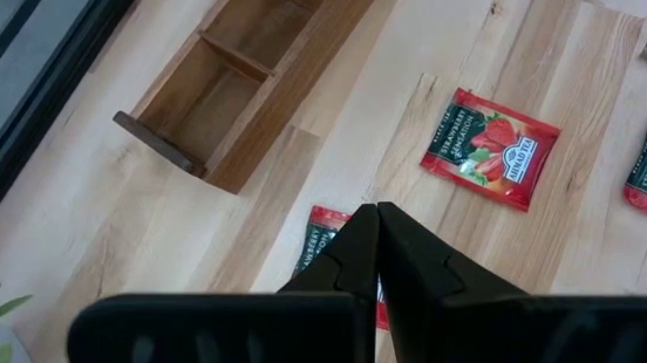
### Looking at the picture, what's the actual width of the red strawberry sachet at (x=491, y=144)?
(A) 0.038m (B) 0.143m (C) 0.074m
(C) 0.074m

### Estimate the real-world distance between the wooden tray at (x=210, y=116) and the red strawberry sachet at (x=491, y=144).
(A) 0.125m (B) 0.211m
(B) 0.211m

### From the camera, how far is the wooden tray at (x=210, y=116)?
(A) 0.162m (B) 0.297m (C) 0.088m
(B) 0.297m

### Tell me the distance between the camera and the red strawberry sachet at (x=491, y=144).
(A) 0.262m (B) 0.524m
(A) 0.262m

